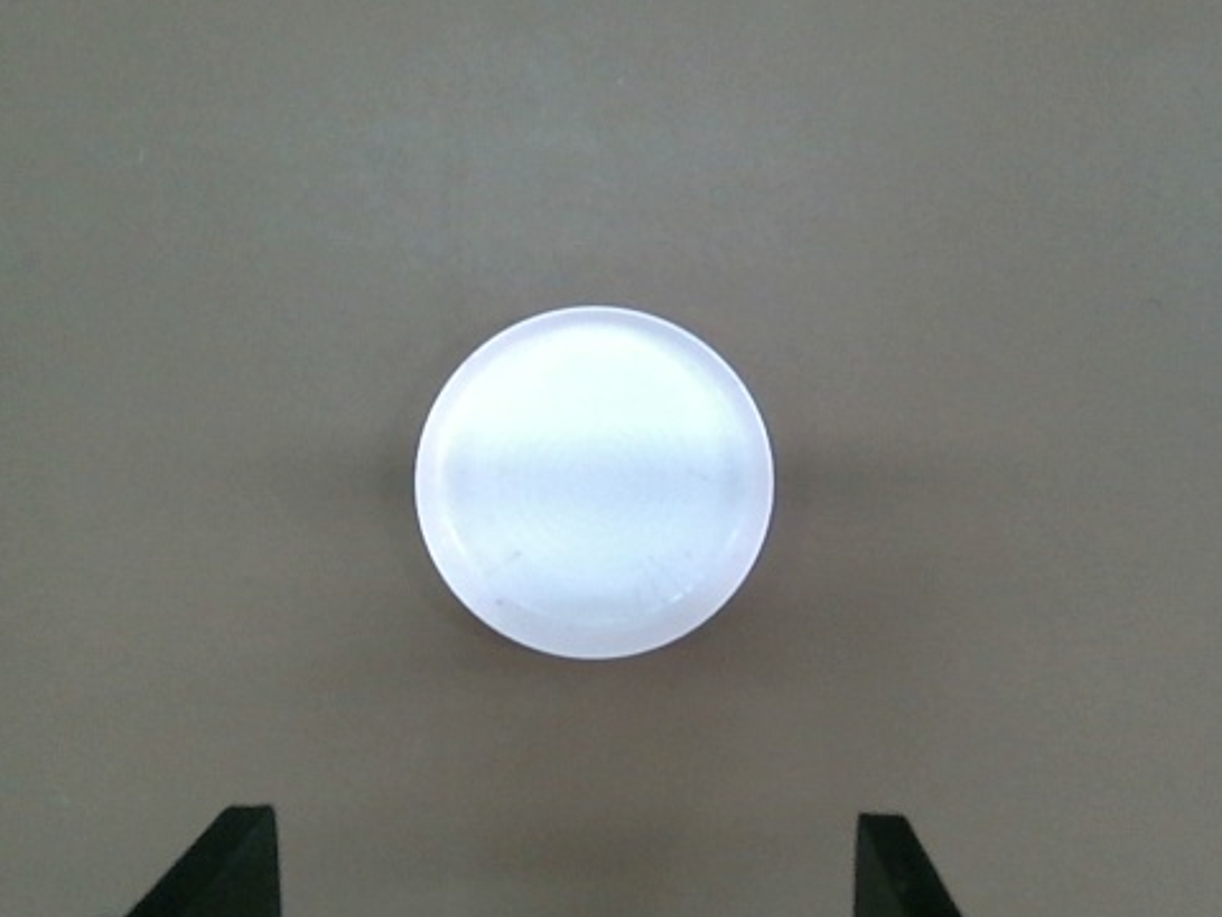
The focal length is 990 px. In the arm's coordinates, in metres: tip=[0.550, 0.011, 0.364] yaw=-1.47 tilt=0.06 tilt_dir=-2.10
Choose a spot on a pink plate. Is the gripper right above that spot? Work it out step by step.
Pink plate: pixel (594, 482)
Spot straight below the gripper: (580, 487)
Gap right in the image ≈ 0.007 m
Gap up in the image ≈ 0.002 m
Image right, in the arm's axes = (cos(yaw), sin(yaw)) = (cos(-1.47), sin(-1.47)) = (0.101, -0.995)
Image up, in the arm's axes = (-sin(yaw), cos(yaw)) = (0.995, 0.101)
Move = gap right × image right + gap up × image up = 0.007 × (0.101, -0.995) + 0.002 × (0.995, 0.101) = (0.003, -0.007) m
Target = tip + move = (0.550, 0.011) + (0.003, -0.007) = (0.553, 0.004) m
Length of the move = √(0.003² + (-0.007)²) = 0.008 m
Lined up (within 0.02 m)? 0.008 < 0.02, so yes
